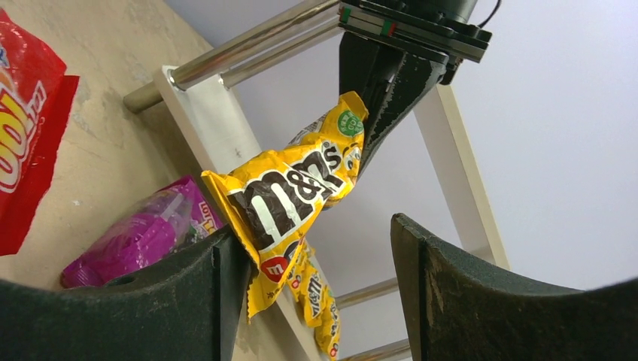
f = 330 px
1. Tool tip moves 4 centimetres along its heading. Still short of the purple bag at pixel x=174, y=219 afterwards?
Yes.
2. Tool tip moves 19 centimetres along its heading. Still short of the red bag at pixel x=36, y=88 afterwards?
No.
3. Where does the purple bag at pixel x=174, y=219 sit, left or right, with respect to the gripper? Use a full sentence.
In the photo, the purple bag at pixel x=174, y=219 is found to the left of the gripper.
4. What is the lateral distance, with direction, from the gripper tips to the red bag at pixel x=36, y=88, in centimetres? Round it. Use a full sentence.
The off-center distance of the red bag at pixel x=36, y=88 from the gripper centerline is 17 centimetres left.
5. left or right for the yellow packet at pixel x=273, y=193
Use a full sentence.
For alignment with the yellow packet at pixel x=273, y=193, the direction of travel is left.
